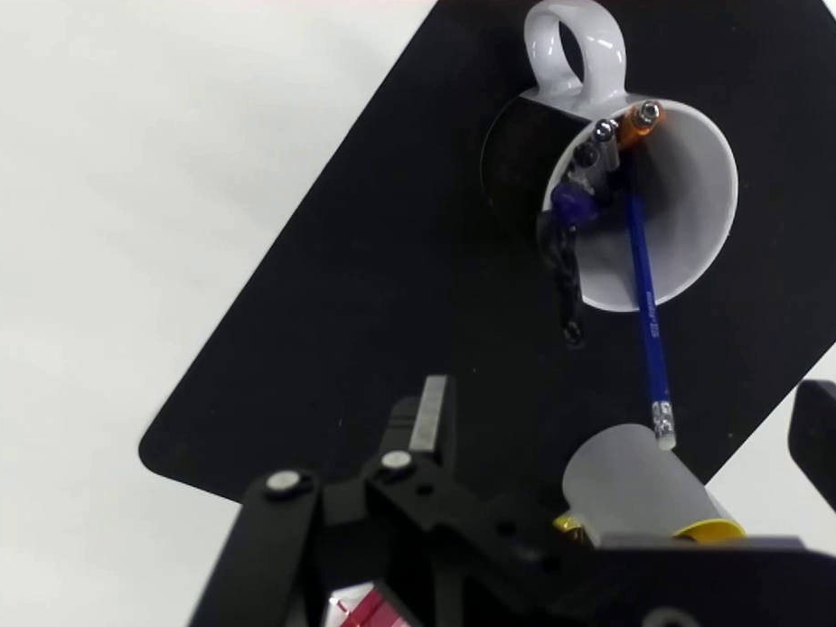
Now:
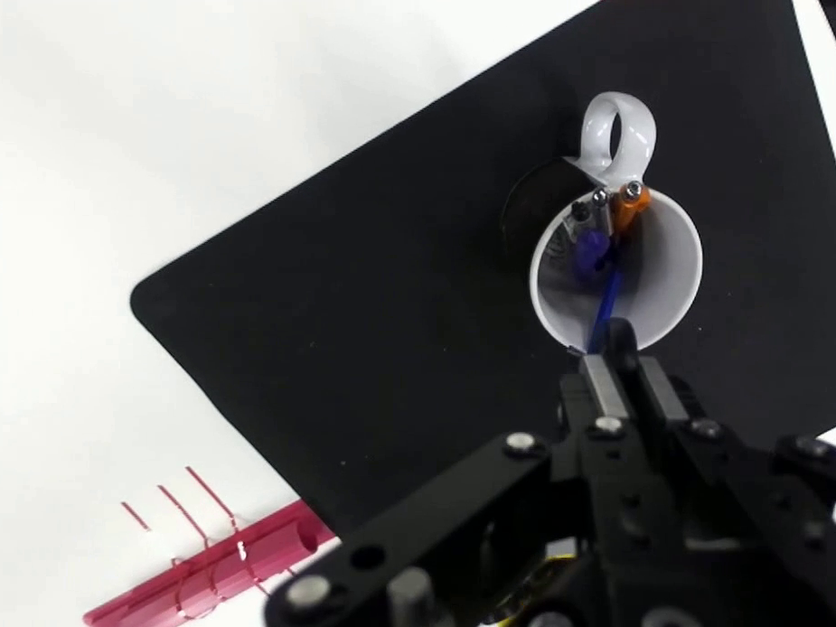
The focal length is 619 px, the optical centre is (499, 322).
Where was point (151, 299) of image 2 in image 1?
[160, 451]
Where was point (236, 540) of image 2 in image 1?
[354, 622]
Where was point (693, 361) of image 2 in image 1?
[733, 269]
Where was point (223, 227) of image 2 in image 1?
[196, 351]
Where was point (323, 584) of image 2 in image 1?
on the gripper
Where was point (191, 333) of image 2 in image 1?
[216, 464]
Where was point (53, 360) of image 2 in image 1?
[98, 545]
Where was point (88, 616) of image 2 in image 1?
out of view
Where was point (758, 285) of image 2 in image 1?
[774, 162]
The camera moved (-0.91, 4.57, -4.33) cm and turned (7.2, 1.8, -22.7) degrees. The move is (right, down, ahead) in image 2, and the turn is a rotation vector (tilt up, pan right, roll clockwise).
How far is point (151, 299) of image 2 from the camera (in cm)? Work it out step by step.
Same point in image 1: (160, 451)
Lens distortion: small
With the camera's turn undone = (160, 451) rotated by (-7.2, -1.8, 22.7) degrees = (87, 383)
Disparity in y = 383 - 299 = 84 px
Pixels from centre = 383 - 322 = 61 px
Depth = (focal length * move down - pixels from centre * move ahead) / disparity = (619 * 4.57 - 61 * (-4.33)) / 84 = (2828.83 - (-264.13)) / 84 = 3092.96 / 84 = 36.8 cm
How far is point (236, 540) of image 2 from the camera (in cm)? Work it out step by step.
Same point in image 1: (354, 622)
Lens distortion: small
With the camera's turn undone = (354, 622) rotated by (-7.2, -1.8, 22.7) degrees = (194, 635)
Disparity in y = 635 - 540 = 95 px
Pixels from centre = 635 - 322 = 313 px
Depth = (focal length * move down - pixels from centre * move ahead) / disparity = (619 * 4.57 - 313 * (-4.33)) / 95 = (2828.83 - (-1355.29)) / 95 = 4184.12 / 95 = 44.0 cm
